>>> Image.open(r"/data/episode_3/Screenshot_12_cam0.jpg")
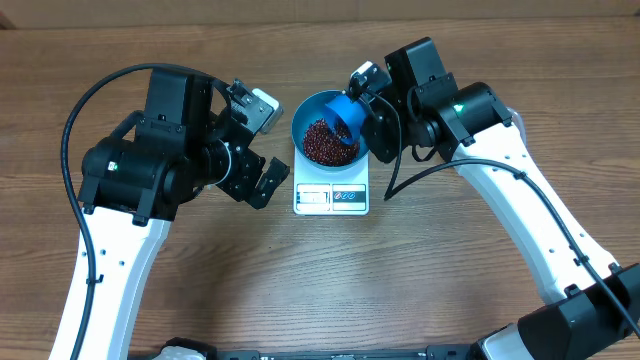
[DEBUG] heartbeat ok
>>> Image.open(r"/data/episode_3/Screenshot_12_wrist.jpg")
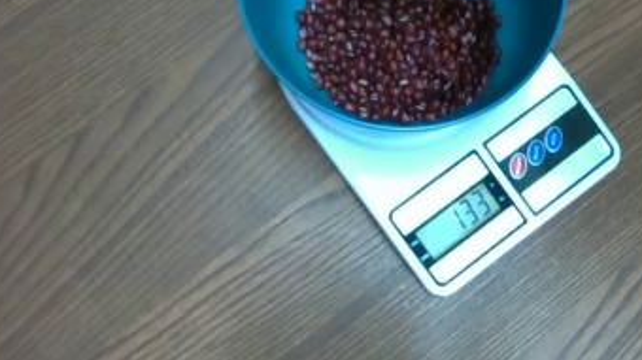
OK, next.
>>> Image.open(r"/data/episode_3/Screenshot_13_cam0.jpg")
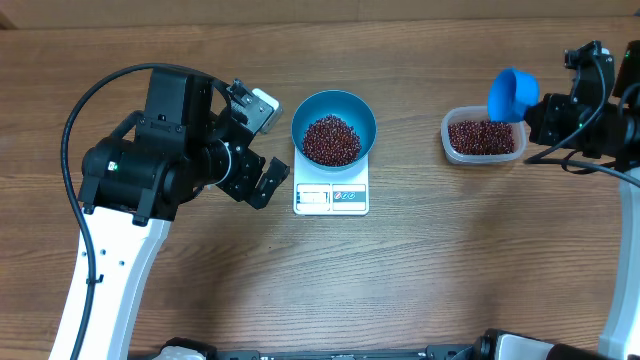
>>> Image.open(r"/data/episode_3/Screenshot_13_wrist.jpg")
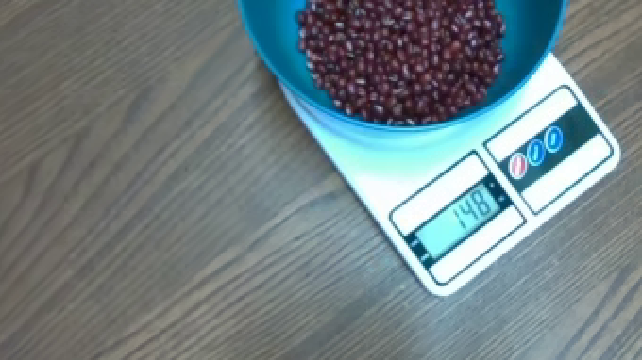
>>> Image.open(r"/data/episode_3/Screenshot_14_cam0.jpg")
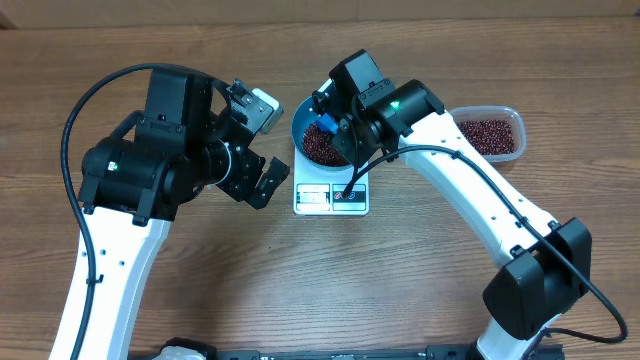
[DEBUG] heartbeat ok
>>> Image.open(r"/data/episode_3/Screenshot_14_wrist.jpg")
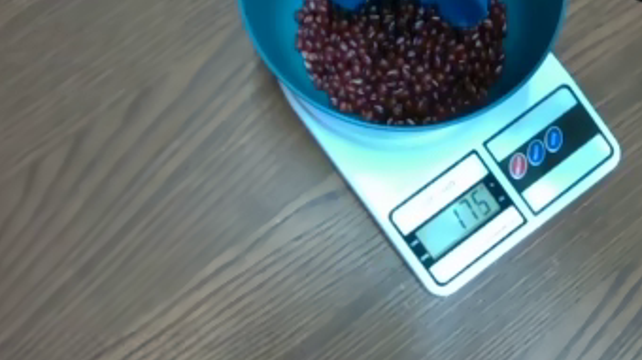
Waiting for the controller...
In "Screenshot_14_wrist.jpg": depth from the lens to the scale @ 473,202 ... 36.4 cm
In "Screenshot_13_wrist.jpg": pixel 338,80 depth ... 35.0 cm
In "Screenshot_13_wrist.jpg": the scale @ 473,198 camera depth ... 36.5 cm
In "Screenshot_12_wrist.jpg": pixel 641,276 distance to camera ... 36.2 cm
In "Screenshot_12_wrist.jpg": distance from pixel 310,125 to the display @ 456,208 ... 10.2 cm
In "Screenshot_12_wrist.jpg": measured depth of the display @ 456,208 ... 36.6 cm
